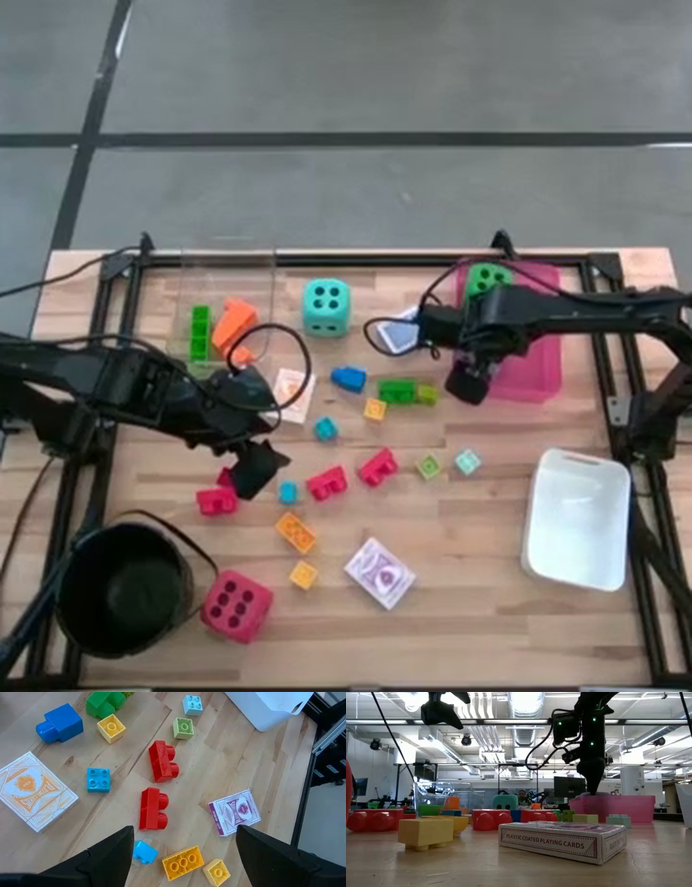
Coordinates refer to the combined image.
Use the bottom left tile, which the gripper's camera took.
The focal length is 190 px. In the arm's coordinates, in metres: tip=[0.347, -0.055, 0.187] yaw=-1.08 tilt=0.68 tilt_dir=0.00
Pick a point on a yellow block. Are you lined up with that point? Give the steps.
Yellow block: pixel (182, 862)
Going straight down, the gripper lands at: (129, 840)
Offset right in the picture ~ 0.081 m
Offset up in the picture ~ -0.033 m
Picture right, in the arm's axes = (cos(yaw), sin(yaw)) = (cos(-1.08), sin(-1.08)) = (0.471, -0.882)
Picture up, in the arm's axes = (-sin(yaw), cos(yaw)) = (0.882, 0.471)
Move = offset right * picture right + offset up * picture up = 0.081 * (0.471, -0.882) + (-0.033) * (0.882, 0.471) = (0.009, -0.087) m
Goal = tip + move = (0.347, -0.055) + (0.009, -0.087) = (0.356, -0.142) m
Length of the move = sqrt(0.009**2 + (-0.087)**2) = 0.087 m
Lined up (within 0.02 m)? 0.087 >= 0.02, so no
